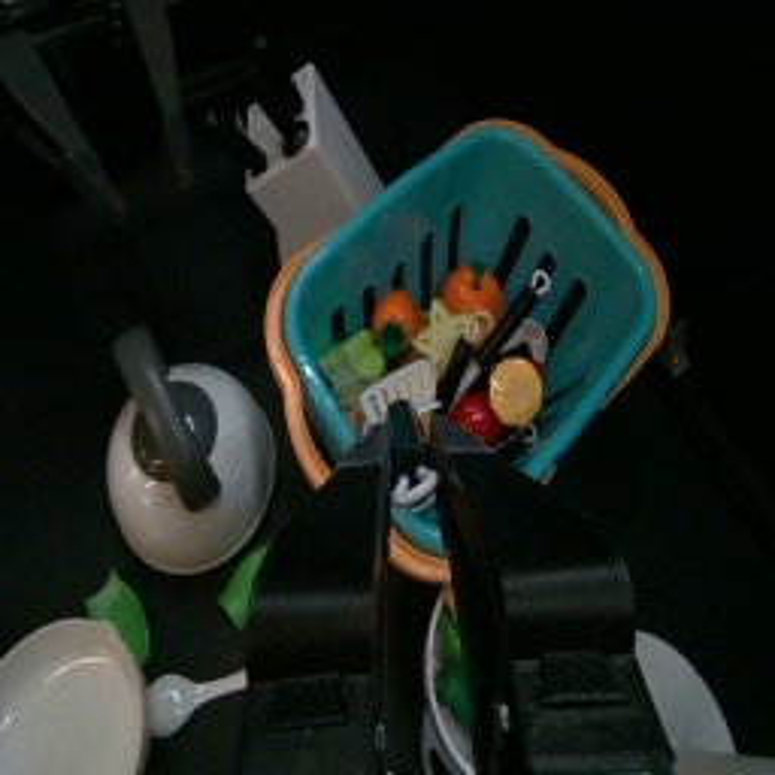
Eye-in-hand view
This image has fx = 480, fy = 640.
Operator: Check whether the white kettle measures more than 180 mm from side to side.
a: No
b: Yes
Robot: a
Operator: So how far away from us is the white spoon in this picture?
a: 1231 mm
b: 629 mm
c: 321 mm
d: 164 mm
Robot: c
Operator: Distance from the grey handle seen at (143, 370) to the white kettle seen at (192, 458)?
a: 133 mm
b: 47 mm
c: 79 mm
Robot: b
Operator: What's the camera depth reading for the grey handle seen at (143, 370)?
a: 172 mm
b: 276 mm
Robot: b
